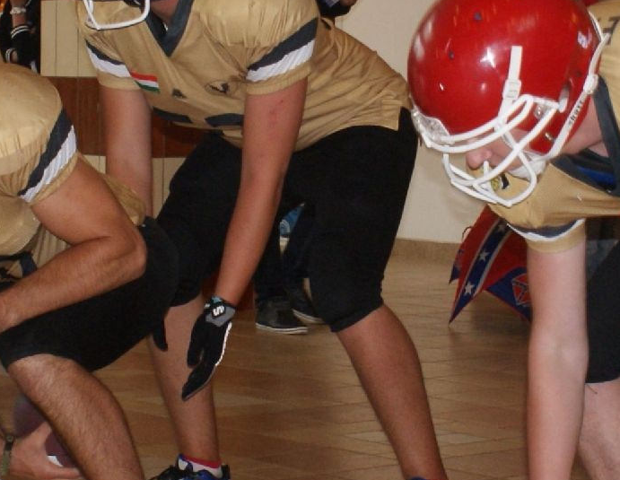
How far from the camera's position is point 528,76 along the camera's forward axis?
9.54ft

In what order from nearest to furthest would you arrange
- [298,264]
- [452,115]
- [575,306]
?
[452,115] < [575,306] < [298,264]

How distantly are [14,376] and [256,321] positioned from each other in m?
5.21

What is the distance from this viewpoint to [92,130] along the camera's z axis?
933cm

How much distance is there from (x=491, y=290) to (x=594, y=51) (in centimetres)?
512

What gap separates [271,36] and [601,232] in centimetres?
242

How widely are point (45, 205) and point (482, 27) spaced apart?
121 cm

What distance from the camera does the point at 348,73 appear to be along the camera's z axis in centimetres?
477

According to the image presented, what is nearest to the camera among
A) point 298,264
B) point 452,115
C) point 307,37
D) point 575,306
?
point 452,115

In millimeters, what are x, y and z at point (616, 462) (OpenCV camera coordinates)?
(626, 454, 3751)

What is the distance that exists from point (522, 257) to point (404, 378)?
132 inches

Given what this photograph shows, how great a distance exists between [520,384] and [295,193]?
2620 mm

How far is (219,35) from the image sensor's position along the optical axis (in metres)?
4.35

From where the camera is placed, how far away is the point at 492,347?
829 cm

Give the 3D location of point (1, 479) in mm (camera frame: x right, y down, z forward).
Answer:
(-867, 674, 5222)

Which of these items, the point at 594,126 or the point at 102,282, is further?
the point at 102,282

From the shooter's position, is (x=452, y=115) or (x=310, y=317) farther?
(x=310, y=317)

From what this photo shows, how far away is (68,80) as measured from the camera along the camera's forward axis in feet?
30.8

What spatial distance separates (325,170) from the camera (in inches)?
187

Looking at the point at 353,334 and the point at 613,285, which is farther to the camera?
the point at 353,334

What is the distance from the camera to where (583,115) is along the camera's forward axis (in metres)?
3.05

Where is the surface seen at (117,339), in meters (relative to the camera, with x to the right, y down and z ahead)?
(-0.42, 0.22, 4.08)

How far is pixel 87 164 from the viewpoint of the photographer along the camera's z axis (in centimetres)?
387
